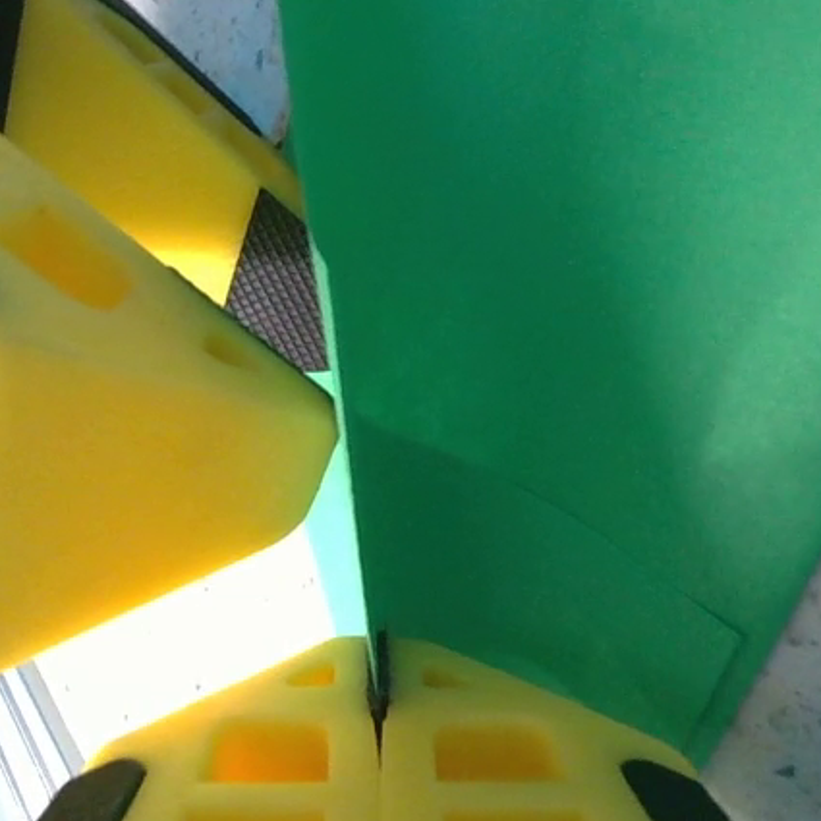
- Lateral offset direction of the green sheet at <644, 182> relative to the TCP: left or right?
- It's right for the green sheet at <644, 182>.
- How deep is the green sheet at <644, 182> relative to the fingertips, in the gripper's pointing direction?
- The green sheet at <644, 182>: 14 millimetres.
